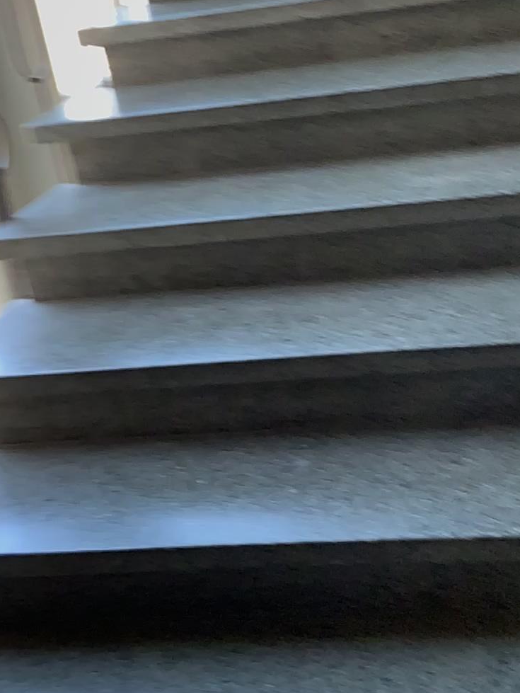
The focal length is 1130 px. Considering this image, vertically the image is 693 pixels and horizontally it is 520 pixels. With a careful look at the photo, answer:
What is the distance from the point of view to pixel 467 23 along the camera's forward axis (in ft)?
8.18

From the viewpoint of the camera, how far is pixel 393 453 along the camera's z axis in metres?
1.90

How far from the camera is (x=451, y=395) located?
75.5 inches

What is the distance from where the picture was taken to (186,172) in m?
2.52

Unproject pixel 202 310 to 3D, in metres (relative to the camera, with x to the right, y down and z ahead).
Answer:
(-0.11, -0.07, 2.20)

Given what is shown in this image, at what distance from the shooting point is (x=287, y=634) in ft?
5.89

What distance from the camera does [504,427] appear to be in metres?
1.90

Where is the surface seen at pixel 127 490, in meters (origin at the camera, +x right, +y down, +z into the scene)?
(-0.22, 0.24, 1.95)

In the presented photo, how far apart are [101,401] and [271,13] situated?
1.13 metres

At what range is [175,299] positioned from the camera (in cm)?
227

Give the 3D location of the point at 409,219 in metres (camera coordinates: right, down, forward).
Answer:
(0.28, -0.24, 2.12)

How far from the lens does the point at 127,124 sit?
8.37 feet

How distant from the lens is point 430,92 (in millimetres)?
2316

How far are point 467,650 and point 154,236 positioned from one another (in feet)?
3.36
